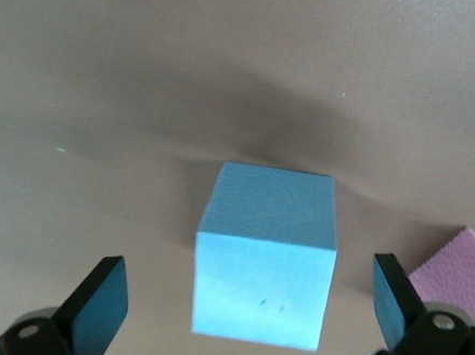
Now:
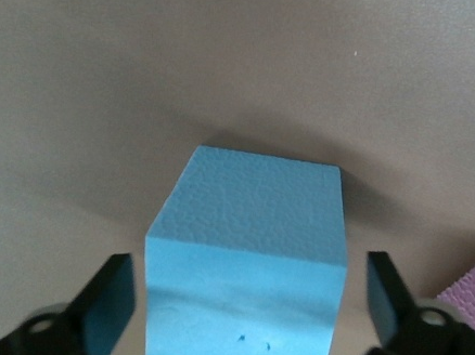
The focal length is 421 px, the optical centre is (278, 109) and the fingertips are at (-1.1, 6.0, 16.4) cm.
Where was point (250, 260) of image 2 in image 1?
[270, 247]
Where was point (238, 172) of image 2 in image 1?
[257, 183]
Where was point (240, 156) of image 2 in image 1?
[257, 170]
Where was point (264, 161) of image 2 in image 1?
[276, 174]
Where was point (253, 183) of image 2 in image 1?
[268, 191]
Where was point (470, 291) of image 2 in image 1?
[433, 270]
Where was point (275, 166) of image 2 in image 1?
[285, 177]
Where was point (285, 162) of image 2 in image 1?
[292, 174]
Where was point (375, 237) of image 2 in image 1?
[360, 230]
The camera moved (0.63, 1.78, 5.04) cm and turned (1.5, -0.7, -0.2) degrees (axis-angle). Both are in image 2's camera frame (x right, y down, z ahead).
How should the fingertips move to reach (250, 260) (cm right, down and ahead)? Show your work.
In image 1: (270, 247)
Lens distortion: small
With the camera's turn undone = (270, 247) rotated by (-1.5, 0.7, 0.2) degrees = (275, 259)
Shift in x = 275 − 250 = 25 px
Pixels from centre = 275 − 278 = -3 px
Depth = (focal length × move right − pixels from centre × move ahead) ÷ shift = (421 × 0.63 − (-3) × 5.04) ÷ 25 = (265.23 − (-15.12)) ÷ 25 = 280.35 ÷ 25 = 11.2 cm
Right of the camera = (x − centre x) × depth ÷ focal length = (250 − 278) × 11.2 ÷ 421 = -0.7 cm
Down from the camera = (y − centre y) × depth ÷ focal length = (260 − 109) × 11.2 ÷ 421 = 4.0 cm
From the fingertips = (right, down, depth) − fingertips = (-0.7, 4.0, 11.2) − (-1.1, 6.0, 16.4) = (0.4, -2.0, -5.2) cm
Between the fingers? no
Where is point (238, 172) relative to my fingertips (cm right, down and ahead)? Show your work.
In image 1: (257, 183)
Lens distortion: small
With the camera's turn undone = (257, 183) rotated by (-1.5, 0.7, 0.2) degrees = (262, 194)
Shift in x = 262 − 238 = 24 px
Pixels from centre = 262 − 278 = -16 px
Depth = (focal length × move right − pixels from centre × move ahead) ÷ shift = (421 × 0.63 − (-16) × 5.04) ÷ 24 = (265.23 − (-80.64)) ÷ 24 = 345.87 ÷ 24 = 14.4 cm
Right of the camera = (x − centre x) × depth ÷ focal length = (238 − 278) × 14.4 ÷ 421 = -1.4 cm
Down from the camera = (y − centre y) × depth ÷ focal length = (172 − 109) × 14.4 ÷ 421 = 2.2 cm
From the fingertips = (right, down, depth) − fingertips = (-1.4, 2.2, 14.4) − (-1.1, 6.0, 16.4) = (-0.3, -3.8, -2.0) cm
Between the fingers? no
